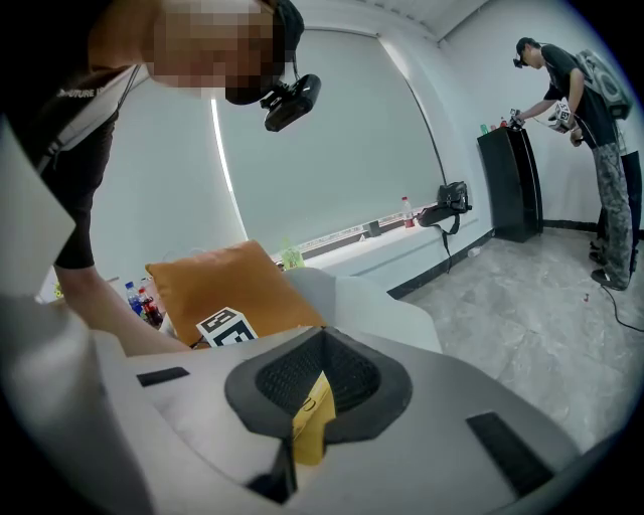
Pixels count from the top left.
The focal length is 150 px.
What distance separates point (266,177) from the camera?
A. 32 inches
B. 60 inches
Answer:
A
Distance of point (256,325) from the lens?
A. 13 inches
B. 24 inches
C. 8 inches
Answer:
A
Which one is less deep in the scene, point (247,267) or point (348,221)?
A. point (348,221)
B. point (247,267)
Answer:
B
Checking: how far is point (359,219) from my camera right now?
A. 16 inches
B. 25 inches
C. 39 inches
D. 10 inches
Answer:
C
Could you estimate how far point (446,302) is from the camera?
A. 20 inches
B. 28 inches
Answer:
B
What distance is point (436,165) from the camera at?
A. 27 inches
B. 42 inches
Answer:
B
